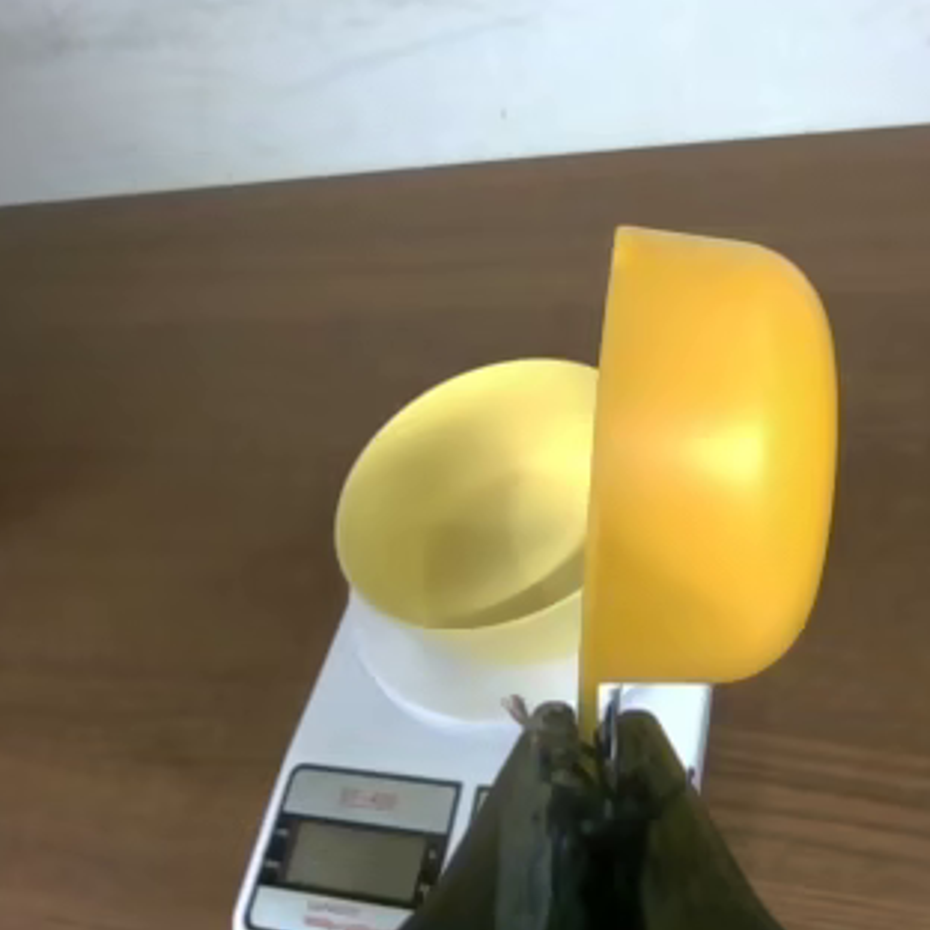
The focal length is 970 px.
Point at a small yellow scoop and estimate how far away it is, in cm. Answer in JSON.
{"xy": [716, 397], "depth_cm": 9.2}
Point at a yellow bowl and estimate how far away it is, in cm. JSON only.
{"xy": [466, 490], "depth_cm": 39.4}
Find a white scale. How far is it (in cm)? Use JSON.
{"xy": [391, 761], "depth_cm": 34.7}
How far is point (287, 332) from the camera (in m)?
0.582
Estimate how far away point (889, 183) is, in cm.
54.7
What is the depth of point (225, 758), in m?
0.391
